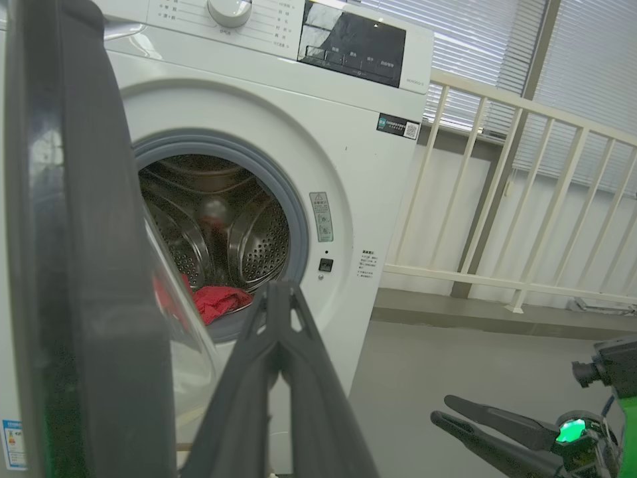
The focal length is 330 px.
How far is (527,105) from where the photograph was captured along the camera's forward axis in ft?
4.30

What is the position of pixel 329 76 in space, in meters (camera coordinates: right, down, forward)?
(0.014, -0.214, 0.425)

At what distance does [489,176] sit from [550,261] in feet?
1.65

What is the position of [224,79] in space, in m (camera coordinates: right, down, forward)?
(-0.115, -0.196, 0.386)

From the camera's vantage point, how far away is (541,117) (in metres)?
1.37

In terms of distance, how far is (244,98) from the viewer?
0.41 m

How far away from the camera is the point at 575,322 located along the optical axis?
4.901 ft

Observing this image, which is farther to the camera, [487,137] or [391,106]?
[487,137]

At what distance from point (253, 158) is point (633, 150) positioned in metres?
1.81

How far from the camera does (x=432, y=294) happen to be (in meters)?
1.57

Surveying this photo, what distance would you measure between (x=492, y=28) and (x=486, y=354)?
127.7 cm

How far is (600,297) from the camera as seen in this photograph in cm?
161.3

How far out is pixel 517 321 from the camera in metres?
1.42

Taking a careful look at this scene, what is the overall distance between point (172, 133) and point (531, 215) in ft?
5.05

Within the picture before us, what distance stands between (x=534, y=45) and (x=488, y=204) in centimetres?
69.9

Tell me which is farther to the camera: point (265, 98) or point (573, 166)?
point (573, 166)

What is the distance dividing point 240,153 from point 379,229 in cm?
23.1

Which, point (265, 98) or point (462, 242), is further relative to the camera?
point (462, 242)

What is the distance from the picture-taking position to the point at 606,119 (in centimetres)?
152.7

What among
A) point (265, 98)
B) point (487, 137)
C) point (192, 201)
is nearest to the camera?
point (265, 98)

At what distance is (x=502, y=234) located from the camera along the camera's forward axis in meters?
1.49

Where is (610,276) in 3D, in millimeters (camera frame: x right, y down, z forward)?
(1389, 178, 1644)

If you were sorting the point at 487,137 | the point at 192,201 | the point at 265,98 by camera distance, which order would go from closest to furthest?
the point at 265,98 < the point at 192,201 < the point at 487,137
